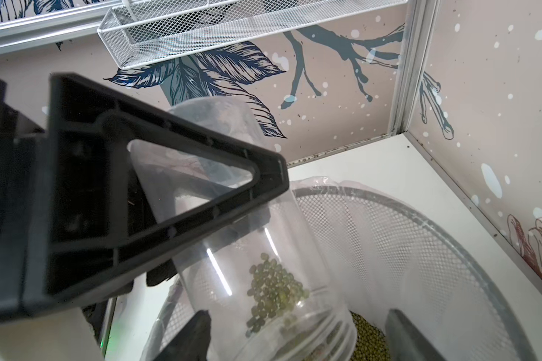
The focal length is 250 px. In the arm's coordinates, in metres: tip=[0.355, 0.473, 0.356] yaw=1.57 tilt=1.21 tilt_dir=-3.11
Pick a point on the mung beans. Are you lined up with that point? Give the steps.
Mung beans: pixel (276, 291)
Where the gripper would land if lowered vertically: (298, 323)
Gap right in the image: about -0.009 m
Gap up in the image: about 0.009 m
Image right, in the arm's axes = (cos(yaw), sin(yaw)) = (cos(1.57), sin(1.57)) = (0.001, 1.000)
Image up, in the arm's axes = (-sin(yaw), cos(yaw)) = (-1.000, 0.001)
Move = gap right * image right + gap up * image up = -0.009 * (0.001, 1.000) + 0.009 * (-1.000, 0.001) = (-0.009, -0.009) m
Target = tip + move = (0.355, 0.473) + (-0.009, -0.009) = (0.346, 0.464) m
Length of the move = sqrt((-0.009)^2 + (-0.009)^2) = 0.013 m
Lined up (within 0.02 m)? 0.013 < 0.02, so yes
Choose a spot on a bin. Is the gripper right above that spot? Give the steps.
Bin: pixel (435, 237)
Where the gripper would land if lowered vertically: (298, 323)
Gap right in the image: about 0.100 m
Gap up in the image: about 0.074 m
Image right, in the arm's axes = (cos(yaw), sin(yaw)) = (cos(1.57), sin(1.57)) = (0.001, 1.000)
Image up, in the arm's axes = (-sin(yaw), cos(yaw)) = (-1.000, 0.001)
Move = gap right * image right + gap up * image up = 0.100 * (0.001, 1.000) + 0.074 * (-1.000, 0.001) = (-0.074, 0.100) m
Target = tip + move = (0.355, 0.473) + (-0.074, 0.100) = (0.281, 0.573) m
Length of the move = sqrt((-0.074)^2 + 0.100^2) = 0.124 m
Lined up (within 0.02 m)? 0.124 >= 0.02, so no
